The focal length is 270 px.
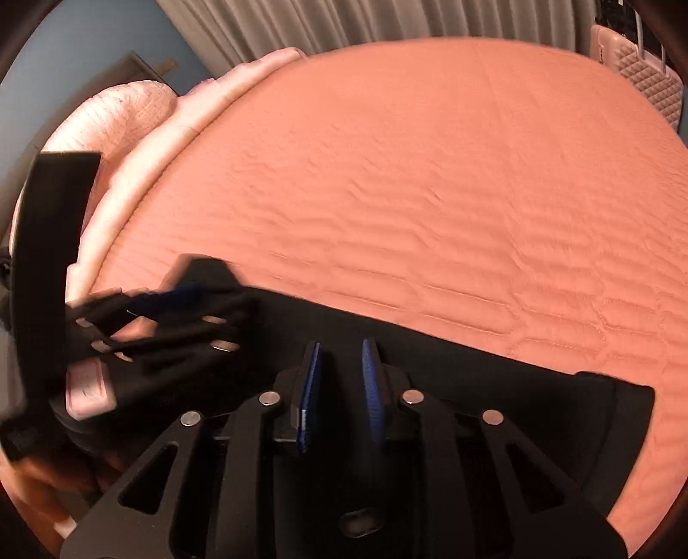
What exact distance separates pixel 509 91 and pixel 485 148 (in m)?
0.20

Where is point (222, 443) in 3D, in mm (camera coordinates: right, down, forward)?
(-38, 49, 64)

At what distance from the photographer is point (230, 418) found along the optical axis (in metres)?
0.07

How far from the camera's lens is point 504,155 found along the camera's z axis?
21.9 cm

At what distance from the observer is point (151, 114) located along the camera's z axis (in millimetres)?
615

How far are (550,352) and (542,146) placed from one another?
0.770 feet

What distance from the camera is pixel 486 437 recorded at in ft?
0.20

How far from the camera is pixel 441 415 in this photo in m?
0.07

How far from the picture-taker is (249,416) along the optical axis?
0.07 meters

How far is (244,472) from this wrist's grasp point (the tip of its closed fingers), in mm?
84

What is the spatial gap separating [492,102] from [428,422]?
1.345ft

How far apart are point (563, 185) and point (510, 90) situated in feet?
0.78

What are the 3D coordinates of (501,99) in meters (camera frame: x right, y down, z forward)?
(0.230, -0.273, 0.269)

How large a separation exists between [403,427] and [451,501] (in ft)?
0.11

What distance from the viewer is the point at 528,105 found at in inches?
9.74

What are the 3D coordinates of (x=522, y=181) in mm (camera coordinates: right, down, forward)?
(168, -98, 198)

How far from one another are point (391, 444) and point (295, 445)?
29 mm

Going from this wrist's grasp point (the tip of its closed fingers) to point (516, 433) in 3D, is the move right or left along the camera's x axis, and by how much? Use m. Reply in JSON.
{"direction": "right", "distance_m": 0.052}

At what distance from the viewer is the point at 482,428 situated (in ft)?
0.22

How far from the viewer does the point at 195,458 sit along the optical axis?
53mm

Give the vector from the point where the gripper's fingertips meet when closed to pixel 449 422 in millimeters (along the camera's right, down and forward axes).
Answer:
(31, 6, -60)
